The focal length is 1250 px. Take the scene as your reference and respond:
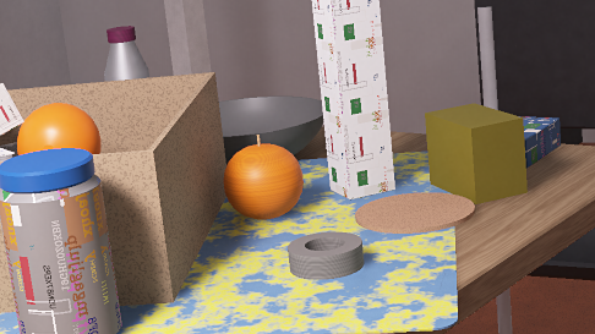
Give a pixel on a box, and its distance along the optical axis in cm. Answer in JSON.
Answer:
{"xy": [353, 80], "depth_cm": 114.4}

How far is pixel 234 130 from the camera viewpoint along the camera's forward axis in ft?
4.624

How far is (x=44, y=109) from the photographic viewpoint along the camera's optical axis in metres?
1.094

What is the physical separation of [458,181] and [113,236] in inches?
13.68

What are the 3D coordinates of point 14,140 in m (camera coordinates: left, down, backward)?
(0.283, -0.027, -1.243)

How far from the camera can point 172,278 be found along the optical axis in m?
0.954

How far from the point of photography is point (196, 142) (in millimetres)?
1091

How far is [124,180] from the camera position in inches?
36.65

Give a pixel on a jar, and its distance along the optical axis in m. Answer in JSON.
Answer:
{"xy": [58, 251], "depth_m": 0.848}

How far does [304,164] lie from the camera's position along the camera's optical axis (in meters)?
1.308

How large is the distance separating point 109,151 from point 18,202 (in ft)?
1.304

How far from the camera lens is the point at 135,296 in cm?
95.5

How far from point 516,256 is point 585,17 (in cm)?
143.0

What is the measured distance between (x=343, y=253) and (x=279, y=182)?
0.505 ft

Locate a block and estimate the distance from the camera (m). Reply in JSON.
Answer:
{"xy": [476, 152], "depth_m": 1.105}

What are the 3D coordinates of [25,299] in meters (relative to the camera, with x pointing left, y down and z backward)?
(0.189, 0.092, -0.864)

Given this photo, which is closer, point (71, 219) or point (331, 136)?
point (71, 219)

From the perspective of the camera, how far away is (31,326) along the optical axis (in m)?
0.868
